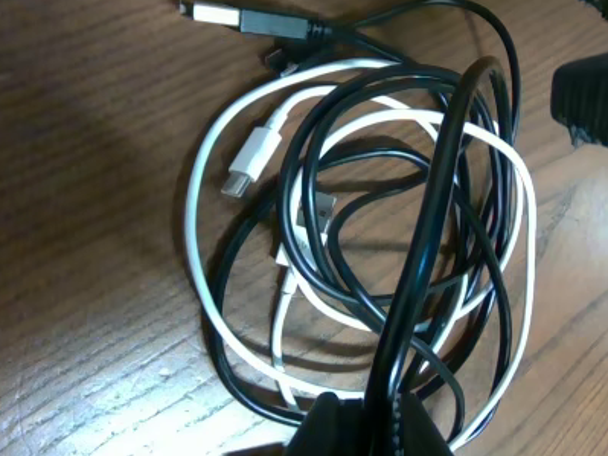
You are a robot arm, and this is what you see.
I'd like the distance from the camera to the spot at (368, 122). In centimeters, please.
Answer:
16.9 cm
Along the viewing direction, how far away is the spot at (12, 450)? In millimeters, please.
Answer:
134 mm
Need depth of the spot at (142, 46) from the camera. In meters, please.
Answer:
0.148 m
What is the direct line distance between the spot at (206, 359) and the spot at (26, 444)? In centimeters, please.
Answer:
4.9 cm
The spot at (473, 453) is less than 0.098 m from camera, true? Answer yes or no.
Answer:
No
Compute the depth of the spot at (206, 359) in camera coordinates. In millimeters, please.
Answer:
155 mm
